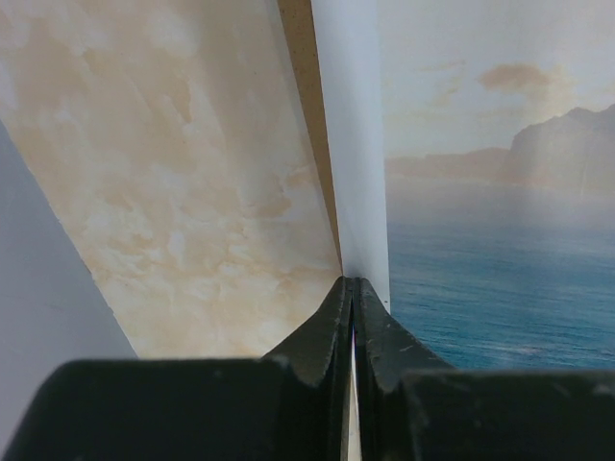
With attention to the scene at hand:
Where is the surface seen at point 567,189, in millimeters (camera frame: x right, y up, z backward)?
(74, 12, -110)

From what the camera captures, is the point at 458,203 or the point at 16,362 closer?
the point at 458,203

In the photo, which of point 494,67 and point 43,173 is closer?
point 494,67

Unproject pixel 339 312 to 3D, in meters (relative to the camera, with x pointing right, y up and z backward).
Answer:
(0.008, -0.021, -0.106)

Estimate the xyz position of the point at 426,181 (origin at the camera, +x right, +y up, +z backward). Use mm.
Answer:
(36, 15, -124)

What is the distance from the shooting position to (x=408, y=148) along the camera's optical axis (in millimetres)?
121

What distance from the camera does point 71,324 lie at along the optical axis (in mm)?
227

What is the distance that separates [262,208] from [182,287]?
6.2 centimetres

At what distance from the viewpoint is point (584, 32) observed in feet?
0.302

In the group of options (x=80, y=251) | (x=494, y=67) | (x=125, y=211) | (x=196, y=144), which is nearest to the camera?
(x=494, y=67)

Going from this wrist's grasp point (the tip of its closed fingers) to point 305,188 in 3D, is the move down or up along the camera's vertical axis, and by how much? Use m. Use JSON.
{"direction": "up", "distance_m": 0.033}

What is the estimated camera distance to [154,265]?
0.185 metres

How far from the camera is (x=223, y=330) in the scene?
193mm

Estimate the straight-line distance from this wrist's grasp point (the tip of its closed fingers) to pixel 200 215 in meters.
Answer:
0.063

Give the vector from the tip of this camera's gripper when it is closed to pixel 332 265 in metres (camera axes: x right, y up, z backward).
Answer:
(-0.007, 0.006, -0.005)

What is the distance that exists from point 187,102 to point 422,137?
0.077 meters

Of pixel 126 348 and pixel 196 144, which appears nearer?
pixel 196 144

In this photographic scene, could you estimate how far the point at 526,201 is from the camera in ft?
0.381

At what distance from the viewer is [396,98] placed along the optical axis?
0.115 metres

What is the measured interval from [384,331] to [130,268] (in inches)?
5.41

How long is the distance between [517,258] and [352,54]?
8.0 centimetres

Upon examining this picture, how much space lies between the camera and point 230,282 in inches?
6.91

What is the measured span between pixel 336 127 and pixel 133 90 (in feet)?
0.235

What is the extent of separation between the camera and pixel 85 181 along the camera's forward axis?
174mm

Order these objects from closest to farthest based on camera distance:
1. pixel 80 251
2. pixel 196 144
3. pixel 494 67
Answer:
pixel 494 67 → pixel 196 144 → pixel 80 251

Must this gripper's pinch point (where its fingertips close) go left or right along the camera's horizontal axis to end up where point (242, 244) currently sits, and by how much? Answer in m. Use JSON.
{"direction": "left", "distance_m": 0.041}

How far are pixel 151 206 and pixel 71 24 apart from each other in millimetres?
65
